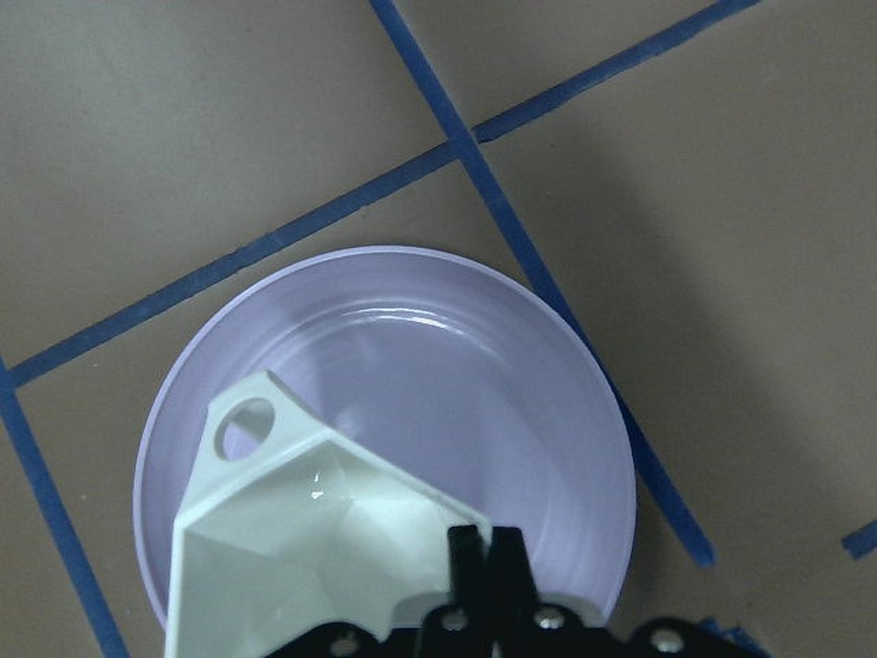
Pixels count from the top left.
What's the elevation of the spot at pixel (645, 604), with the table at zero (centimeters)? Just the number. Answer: 0.0
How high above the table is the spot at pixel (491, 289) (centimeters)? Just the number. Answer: 1.7
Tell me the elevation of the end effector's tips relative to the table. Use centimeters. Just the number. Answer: 11.4
